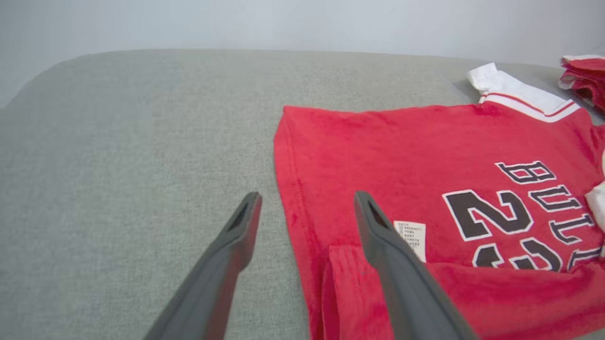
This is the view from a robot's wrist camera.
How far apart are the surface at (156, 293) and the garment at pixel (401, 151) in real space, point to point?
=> About 22.5 centimeters.
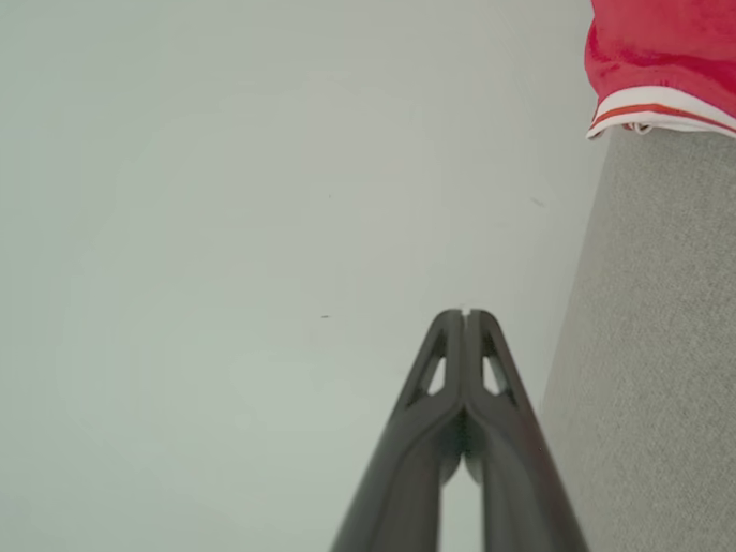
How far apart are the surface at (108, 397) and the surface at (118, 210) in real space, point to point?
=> About 17.1 centimeters.
